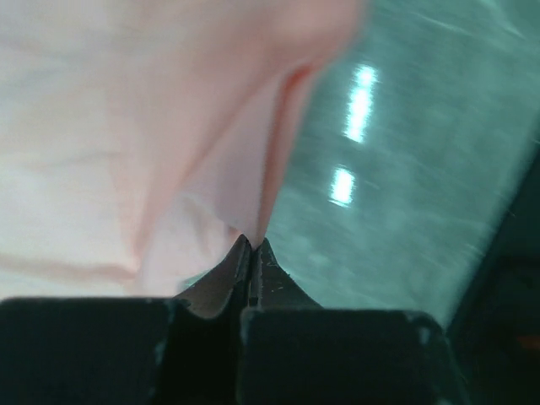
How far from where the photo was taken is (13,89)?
0.587 feet

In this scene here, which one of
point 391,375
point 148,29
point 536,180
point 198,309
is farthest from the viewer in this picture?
point 536,180

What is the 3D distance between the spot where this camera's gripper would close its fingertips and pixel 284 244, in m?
0.071

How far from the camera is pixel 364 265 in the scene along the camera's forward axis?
0.223 metres

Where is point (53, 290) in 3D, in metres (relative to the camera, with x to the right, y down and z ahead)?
(-0.163, 0.065, 0.248)

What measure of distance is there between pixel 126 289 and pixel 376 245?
0.181 meters

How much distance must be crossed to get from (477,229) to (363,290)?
0.083 m

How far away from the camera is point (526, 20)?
0.153 m

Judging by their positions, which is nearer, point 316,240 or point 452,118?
point 452,118

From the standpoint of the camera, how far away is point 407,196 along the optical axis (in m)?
0.197

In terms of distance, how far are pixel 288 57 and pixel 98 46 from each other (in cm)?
9.7

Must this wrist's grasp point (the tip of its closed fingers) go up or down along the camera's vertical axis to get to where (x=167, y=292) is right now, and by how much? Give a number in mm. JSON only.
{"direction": "down", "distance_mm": 46}

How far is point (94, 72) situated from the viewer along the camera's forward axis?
0.566 ft

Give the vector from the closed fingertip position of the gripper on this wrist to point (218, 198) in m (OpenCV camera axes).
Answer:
(-0.024, -0.021, 0.050)

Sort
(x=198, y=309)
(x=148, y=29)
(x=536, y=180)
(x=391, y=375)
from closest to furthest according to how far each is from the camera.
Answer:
(x=391, y=375)
(x=198, y=309)
(x=148, y=29)
(x=536, y=180)

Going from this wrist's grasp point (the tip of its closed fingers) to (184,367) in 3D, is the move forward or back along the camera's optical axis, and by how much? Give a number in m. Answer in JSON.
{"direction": "back", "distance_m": 0.106}

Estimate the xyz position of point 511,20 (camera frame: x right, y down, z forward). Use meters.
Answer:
(0.114, -0.086, 0.153)

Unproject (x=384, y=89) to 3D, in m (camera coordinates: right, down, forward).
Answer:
(0.060, -0.060, 0.170)

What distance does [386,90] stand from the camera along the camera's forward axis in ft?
0.558

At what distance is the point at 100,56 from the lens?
16.9 cm

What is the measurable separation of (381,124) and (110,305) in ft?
0.566

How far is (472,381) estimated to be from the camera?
0.790 ft

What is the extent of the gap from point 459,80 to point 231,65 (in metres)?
0.116

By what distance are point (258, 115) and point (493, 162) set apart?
135 mm

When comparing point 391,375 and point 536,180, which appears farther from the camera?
point 536,180

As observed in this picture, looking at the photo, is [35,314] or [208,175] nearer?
[35,314]

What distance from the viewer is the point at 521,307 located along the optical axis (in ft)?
0.717
